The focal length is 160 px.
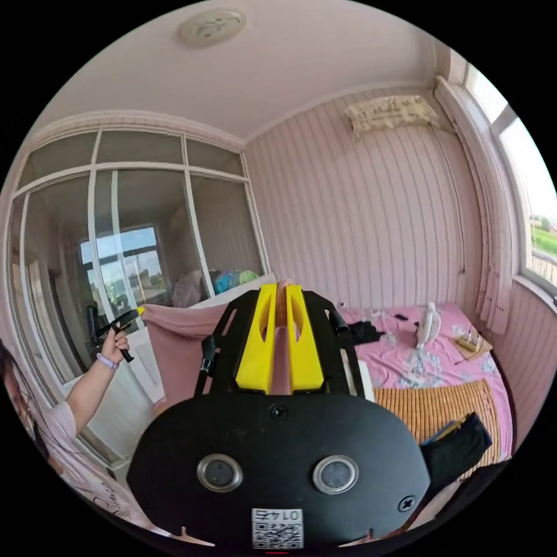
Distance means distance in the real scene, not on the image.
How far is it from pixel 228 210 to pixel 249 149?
1184 millimetres

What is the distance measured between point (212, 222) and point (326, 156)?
1.689 meters

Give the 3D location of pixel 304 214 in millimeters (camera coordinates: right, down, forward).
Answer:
(339, -907, 2027)

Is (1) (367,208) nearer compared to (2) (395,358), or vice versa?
(2) (395,358)

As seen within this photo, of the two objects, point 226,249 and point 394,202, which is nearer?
point 394,202

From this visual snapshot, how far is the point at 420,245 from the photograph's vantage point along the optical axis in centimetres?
136.1

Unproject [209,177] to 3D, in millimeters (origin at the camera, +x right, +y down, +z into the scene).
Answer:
(-965, -1467, 1845)

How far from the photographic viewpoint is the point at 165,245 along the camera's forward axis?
1.496 m

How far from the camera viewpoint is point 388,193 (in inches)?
54.80

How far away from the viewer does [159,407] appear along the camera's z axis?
0.910 metres

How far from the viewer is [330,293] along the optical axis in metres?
2.167

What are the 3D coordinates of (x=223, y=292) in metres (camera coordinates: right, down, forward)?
(-0.659, 0.110, 1.848)

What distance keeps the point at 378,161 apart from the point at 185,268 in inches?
99.45

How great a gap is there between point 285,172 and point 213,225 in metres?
1.231

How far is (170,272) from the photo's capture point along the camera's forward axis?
1543 mm

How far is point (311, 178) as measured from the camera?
5.920 ft

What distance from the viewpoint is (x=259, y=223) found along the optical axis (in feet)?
8.020

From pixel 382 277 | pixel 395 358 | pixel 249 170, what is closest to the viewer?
pixel 395 358

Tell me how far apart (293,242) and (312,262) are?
15.17 inches

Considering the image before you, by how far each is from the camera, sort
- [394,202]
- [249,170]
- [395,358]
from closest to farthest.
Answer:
[395,358] < [394,202] < [249,170]

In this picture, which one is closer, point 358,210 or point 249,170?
point 358,210

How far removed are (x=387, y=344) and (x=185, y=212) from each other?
252.5cm

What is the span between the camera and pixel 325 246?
2.021 metres
